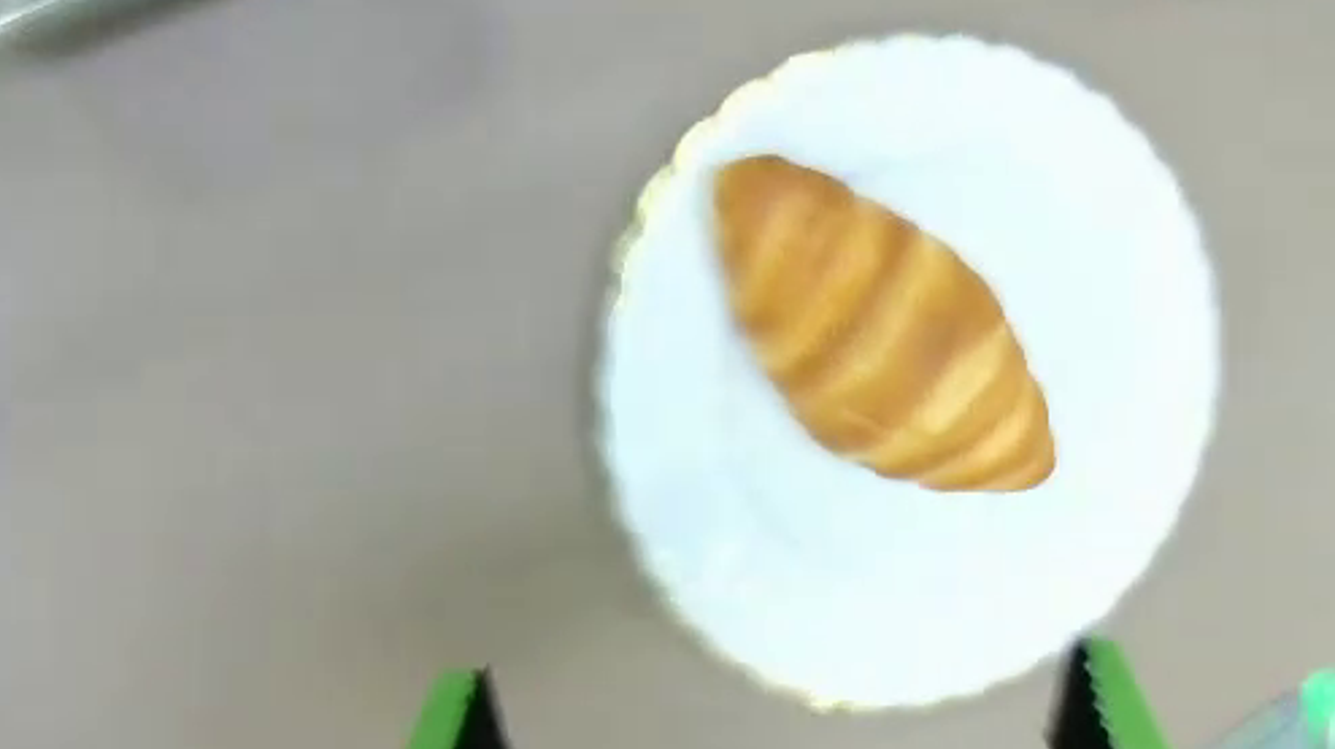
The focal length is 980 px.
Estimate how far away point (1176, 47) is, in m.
0.326
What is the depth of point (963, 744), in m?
0.352
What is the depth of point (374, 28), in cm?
26.6
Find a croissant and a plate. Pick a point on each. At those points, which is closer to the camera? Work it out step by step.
Croissant: pixel (885, 342), depth ≈ 26.7 cm
Plate: pixel (855, 590), depth ≈ 31.9 cm
Depths: 26.7 < 31.9
Closer: croissant
